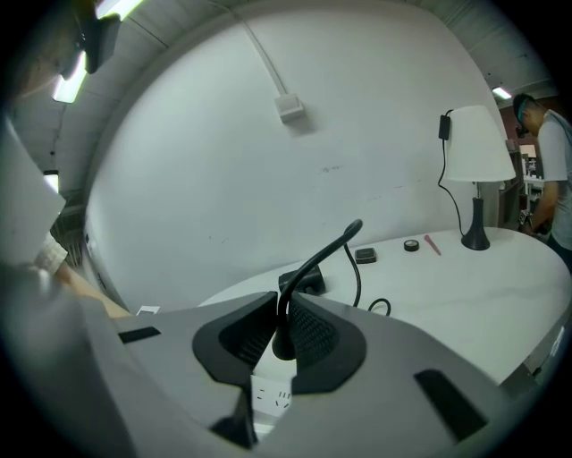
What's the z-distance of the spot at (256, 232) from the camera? about 538 mm
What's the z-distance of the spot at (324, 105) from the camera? about 389 mm
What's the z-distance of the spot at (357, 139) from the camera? about 408 mm
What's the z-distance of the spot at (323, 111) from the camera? about 396 mm
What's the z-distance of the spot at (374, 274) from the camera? about 317 mm
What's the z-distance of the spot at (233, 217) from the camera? about 536 mm
